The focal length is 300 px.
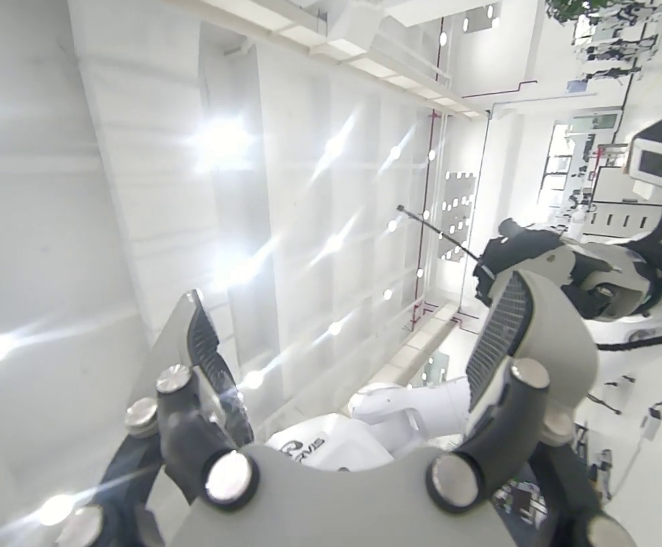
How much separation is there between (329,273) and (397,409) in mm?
5918

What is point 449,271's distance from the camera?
8.084 metres

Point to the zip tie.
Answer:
[435,229]

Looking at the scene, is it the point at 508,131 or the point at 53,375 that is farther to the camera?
the point at 508,131

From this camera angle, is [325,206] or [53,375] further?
[325,206]

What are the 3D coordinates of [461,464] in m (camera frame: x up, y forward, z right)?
(-0.037, 0.056, 0.025)

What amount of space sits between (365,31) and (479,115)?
4.291 m

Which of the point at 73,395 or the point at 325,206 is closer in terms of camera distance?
the point at 73,395

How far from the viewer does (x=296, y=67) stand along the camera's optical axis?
518.8 centimetres

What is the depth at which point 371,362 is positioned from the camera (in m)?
7.720

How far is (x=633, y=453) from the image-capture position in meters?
2.706

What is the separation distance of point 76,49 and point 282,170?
2843mm

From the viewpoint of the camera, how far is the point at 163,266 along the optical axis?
460.4 cm

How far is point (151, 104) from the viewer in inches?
161.03

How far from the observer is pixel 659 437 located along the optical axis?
2.334 m

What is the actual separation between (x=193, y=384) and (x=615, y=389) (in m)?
4.848

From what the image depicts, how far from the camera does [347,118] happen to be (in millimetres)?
6152

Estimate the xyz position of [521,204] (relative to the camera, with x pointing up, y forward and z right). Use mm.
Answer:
(1635, 6698, 4506)
